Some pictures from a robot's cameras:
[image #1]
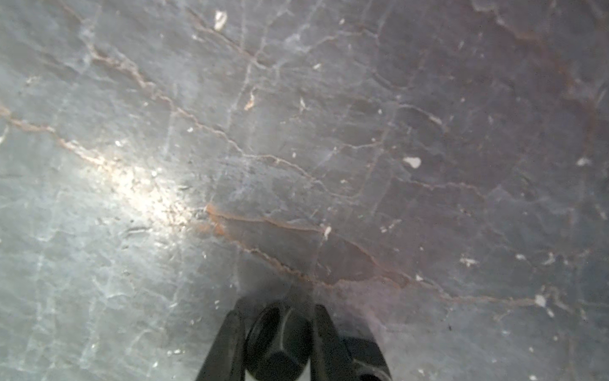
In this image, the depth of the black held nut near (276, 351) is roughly 8 cm.
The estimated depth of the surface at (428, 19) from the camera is 8 cm.
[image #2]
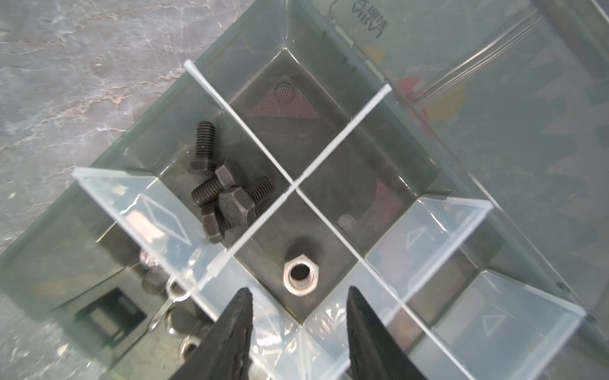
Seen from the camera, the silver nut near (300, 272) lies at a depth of 15 cm.
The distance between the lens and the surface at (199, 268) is 11 cm.
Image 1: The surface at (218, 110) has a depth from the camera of 8 cm.
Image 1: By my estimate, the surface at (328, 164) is 9 cm from the camera.
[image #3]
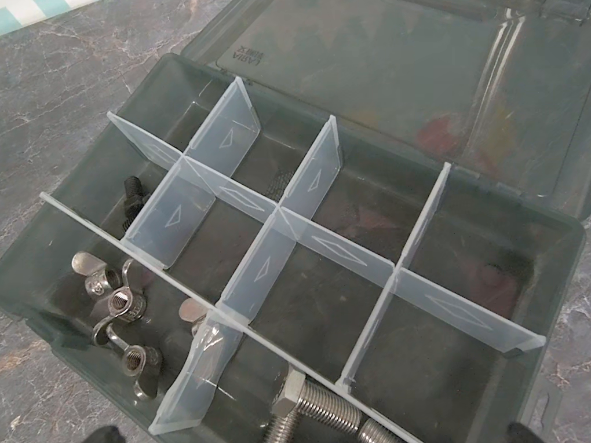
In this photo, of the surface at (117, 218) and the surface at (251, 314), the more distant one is the surface at (117, 218).
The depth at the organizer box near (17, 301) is 26 cm.
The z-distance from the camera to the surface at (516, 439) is 8 cm.
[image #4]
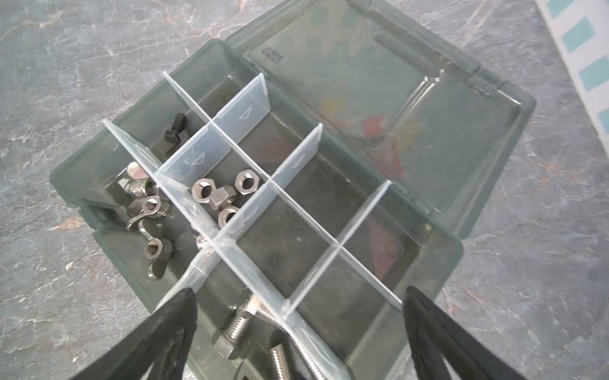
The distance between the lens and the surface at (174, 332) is 8 cm.
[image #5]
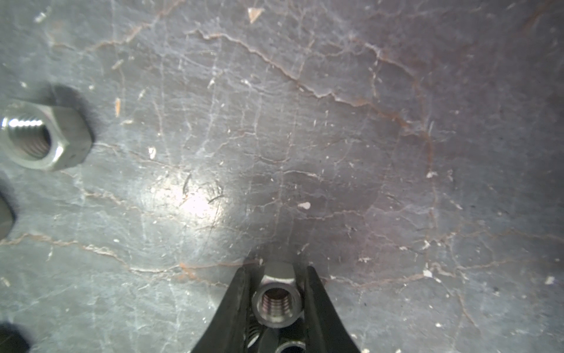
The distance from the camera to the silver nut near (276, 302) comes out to 9 cm.
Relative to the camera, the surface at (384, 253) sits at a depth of 10 cm.
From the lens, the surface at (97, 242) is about 9 cm away.
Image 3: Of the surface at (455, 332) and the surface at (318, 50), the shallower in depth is the surface at (455, 332).
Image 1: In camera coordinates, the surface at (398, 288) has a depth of 11 cm.
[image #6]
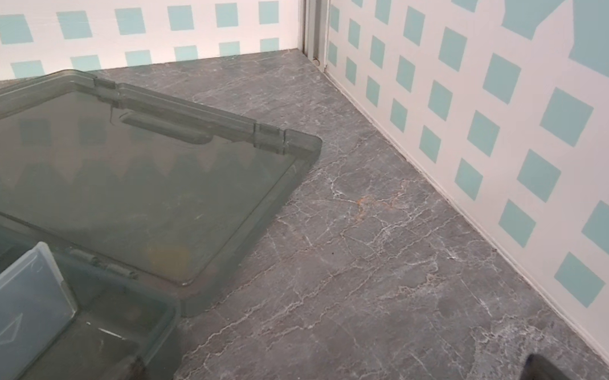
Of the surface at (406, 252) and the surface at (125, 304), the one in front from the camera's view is the surface at (125, 304).
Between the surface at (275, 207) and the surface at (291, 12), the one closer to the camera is the surface at (275, 207).
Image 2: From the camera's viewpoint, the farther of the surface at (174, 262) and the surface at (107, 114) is the surface at (107, 114).
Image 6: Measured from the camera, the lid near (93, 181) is 32 cm away.
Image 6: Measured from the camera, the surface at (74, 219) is 29 cm away.
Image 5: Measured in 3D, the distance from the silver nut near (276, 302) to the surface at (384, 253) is 6 cm.
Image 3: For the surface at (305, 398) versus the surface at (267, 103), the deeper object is the surface at (267, 103).
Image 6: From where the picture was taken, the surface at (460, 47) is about 33 cm away.
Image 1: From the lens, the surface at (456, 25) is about 9 cm away.
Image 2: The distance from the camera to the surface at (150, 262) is 13 cm.
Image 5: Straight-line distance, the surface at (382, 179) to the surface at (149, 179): 10 cm.
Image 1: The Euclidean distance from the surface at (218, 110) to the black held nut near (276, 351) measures 7 cm.
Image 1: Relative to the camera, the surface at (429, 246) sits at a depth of 10 cm.
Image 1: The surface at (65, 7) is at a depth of 7 cm.
